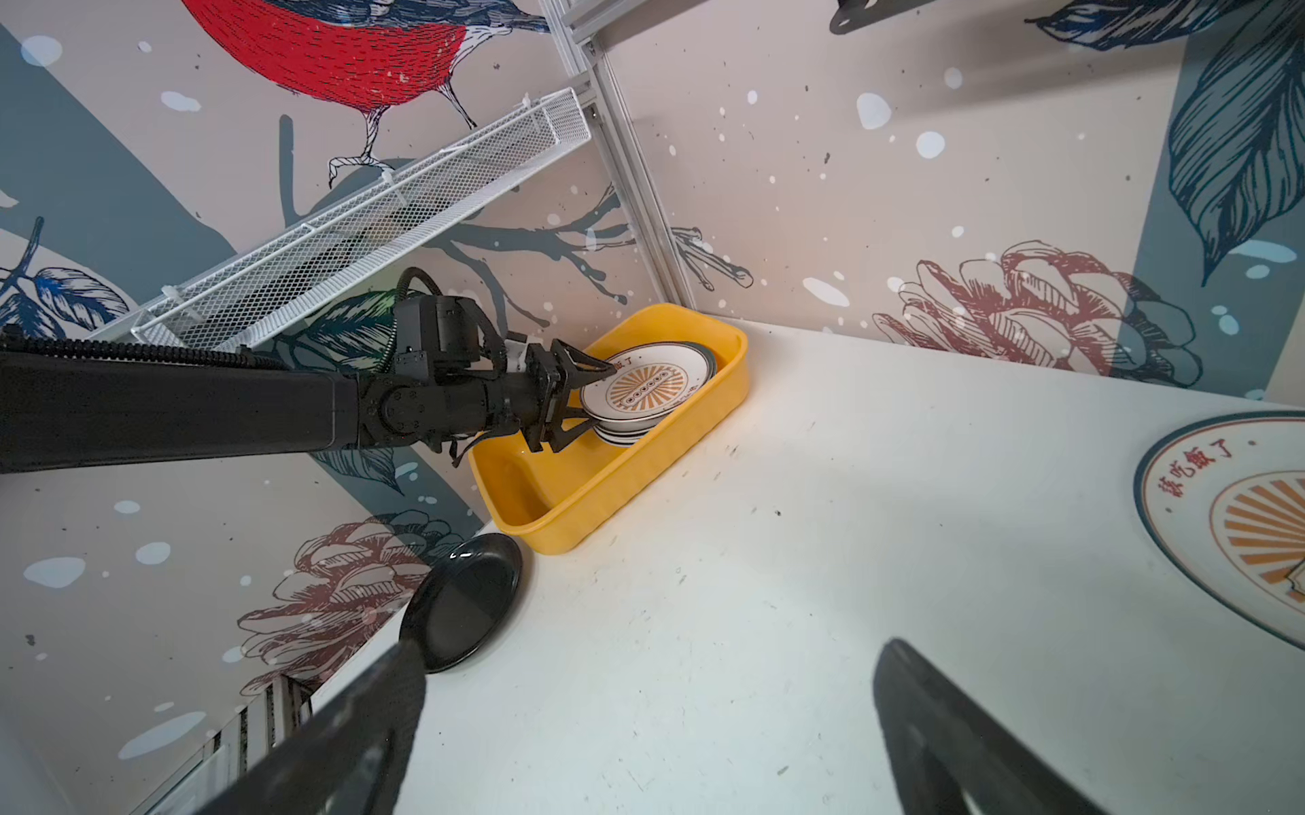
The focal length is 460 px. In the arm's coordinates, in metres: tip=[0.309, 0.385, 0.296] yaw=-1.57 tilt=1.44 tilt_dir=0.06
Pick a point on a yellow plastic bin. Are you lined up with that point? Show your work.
Yellow plastic bin: at (564, 513)
Where the gripper would land if lowered straight down: below the image
Error right in the image ≈ -0.174 m
Error up in the image ≈ 0.272 m
Image right, in the arm's axes = (cos(yaw), sin(yaw)) = (cos(-1.57), sin(-1.57)) = (0.001, -1.000)
Image up, in the arm's axes = (-sin(yaw), cos(yaw)) = (1.000, 0.001)
Move = error right × image right + error up × image up = -0.174 × (0.001, -1.000) + 0.272 × (1.000, 0.001) = (0.272, 0.174) m
New position = tip + move = (0.309, 0.385) + (0.272, 0.174) = (0.581, 0.559) m
Distance to move = √(0.272² + 0.174²) = 0.323 m
Lined up (within 0.02 m)? 0.323 ≥ 0.02, so no
